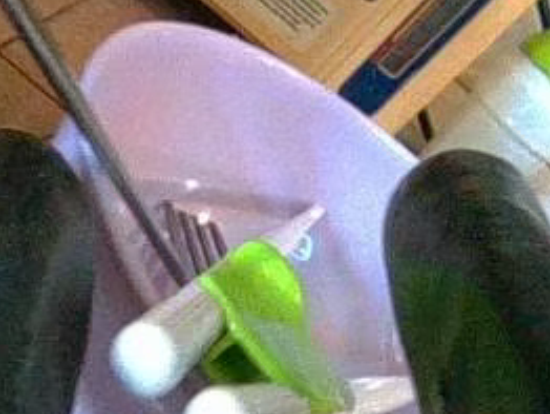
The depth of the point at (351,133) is 240 mm.
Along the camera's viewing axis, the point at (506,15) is 329 mm out.
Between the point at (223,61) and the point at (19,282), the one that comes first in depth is the point at (19,282).
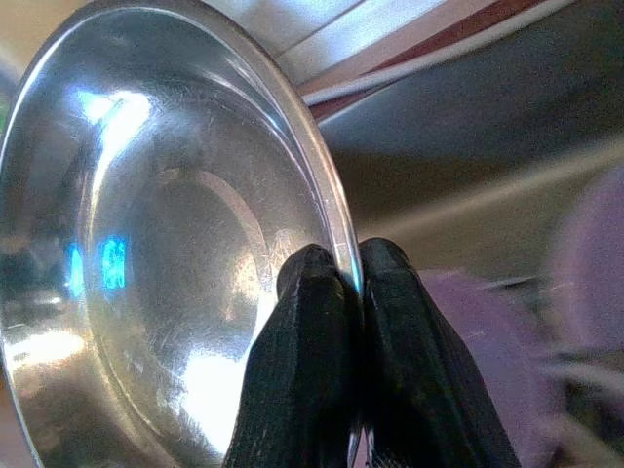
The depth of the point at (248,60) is 83 mm.
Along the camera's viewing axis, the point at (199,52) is 111 mm out.
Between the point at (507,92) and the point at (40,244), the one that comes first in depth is the point at (40,244).
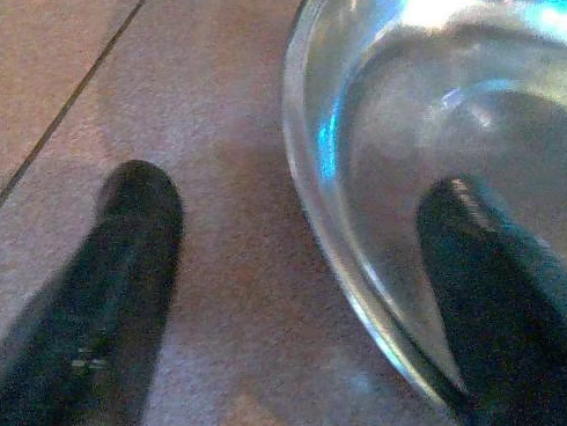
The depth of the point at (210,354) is 97 mm.
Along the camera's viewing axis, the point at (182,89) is 141 mm out.
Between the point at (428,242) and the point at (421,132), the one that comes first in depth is the point at (428,242).
